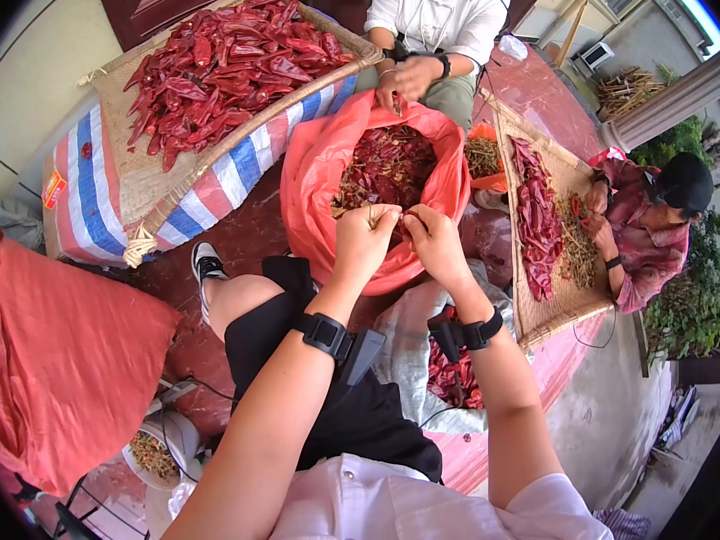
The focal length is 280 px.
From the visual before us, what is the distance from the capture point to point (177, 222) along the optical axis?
1.692ft

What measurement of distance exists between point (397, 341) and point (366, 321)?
26.3 centimetres

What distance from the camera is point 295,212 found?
0.52 metres

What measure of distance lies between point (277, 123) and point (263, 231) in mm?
472

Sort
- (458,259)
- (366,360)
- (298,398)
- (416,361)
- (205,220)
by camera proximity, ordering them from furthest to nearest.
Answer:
(416,361) > (205,220) > (458,259) > (366,360) > (298,398)

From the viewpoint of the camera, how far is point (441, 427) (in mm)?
690

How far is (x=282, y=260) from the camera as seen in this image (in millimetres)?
495

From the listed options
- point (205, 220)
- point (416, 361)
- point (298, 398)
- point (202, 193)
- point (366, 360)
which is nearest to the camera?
point (298, 398)

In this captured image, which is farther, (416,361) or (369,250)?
(416,361)

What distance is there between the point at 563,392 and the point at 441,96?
9.475ft

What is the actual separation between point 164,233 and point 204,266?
0.493 ft

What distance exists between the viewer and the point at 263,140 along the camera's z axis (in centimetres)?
54.0

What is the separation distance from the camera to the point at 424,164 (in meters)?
0.71

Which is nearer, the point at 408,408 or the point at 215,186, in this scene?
the point at 215,186

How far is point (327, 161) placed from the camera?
0.46 m

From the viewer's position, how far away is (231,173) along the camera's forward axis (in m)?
0.51

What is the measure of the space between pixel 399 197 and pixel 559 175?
0.57 meters

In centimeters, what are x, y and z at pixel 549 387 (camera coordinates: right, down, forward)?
(141.2, 89.3, 157.9)

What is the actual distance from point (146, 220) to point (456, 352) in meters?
0.56

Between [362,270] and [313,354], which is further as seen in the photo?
[362,270]

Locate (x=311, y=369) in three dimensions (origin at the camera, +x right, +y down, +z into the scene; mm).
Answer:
(-49, 102, 268)

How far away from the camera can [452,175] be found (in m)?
0.53

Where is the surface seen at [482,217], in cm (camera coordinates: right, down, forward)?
(54.3, -23.3, 113.4)
